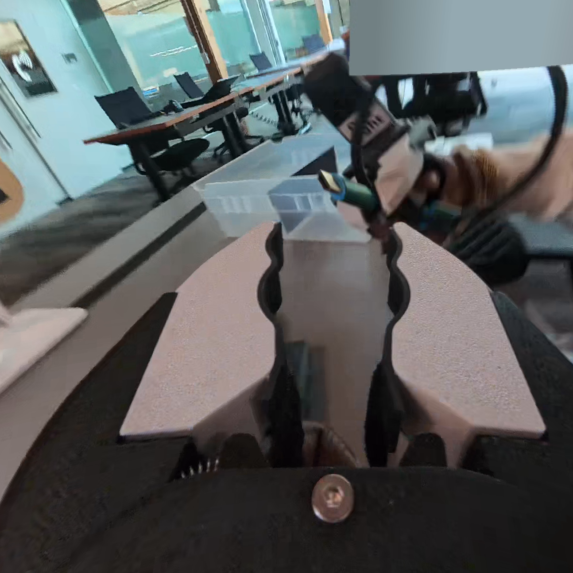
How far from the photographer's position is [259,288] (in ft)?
0.315

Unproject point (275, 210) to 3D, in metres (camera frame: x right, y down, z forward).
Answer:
(-0.012, -0.109, 0.502)

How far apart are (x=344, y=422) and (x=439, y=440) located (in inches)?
8.77

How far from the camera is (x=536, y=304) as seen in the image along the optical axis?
903 mm

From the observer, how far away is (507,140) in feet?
8.025

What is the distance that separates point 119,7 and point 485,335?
6.381 metres

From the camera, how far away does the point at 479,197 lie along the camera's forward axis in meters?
0.326

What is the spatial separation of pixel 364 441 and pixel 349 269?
218 mm

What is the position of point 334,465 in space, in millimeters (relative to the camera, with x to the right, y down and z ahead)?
(35, 117, 247)

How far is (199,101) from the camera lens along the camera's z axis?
282.1cm

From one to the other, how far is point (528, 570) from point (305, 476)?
0.097 feet

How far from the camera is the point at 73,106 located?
16.186ft

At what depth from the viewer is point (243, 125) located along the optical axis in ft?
15.051

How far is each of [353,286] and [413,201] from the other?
14.0 centimetres

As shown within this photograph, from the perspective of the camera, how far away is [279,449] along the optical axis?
267 mm

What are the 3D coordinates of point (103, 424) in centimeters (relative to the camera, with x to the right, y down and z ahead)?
(-3.1, 2.4, 7.1)

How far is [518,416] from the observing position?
61 millimetres
